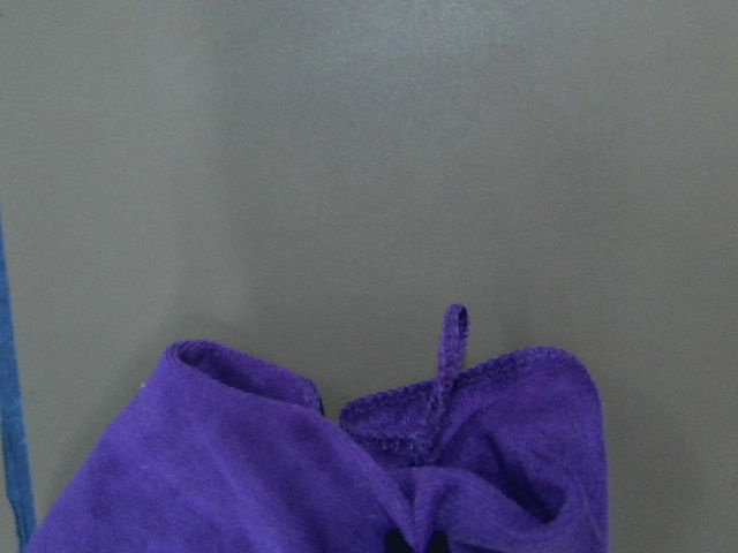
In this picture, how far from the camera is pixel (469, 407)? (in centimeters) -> Approx. 17.6 centimeters.
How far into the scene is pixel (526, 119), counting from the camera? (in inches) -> Approx. 7.2 inches.
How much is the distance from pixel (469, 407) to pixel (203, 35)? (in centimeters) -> Approx. 16.2 centimeters.
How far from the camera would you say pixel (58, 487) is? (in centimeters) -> Approx. 20.5 centimeters.
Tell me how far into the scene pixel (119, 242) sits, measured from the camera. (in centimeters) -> Approx. 20.0 centimeters.
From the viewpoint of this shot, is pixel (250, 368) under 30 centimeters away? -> Yep.
